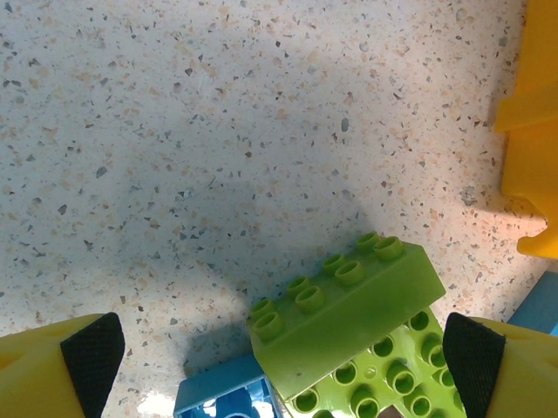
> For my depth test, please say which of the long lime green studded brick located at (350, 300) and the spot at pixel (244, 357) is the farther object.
The spot at pixel (244, 357).
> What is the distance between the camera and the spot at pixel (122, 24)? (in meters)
Approximately 0.123 meters.
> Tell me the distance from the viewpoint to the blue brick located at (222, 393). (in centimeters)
Approximately 10.7 centimeters.
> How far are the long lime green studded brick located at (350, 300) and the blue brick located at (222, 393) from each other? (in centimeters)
Approximately 5.0 centimeters.
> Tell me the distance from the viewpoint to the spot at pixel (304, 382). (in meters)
Approximately 0.104 meters.
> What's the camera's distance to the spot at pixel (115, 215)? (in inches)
Approximately 4.9 inches.
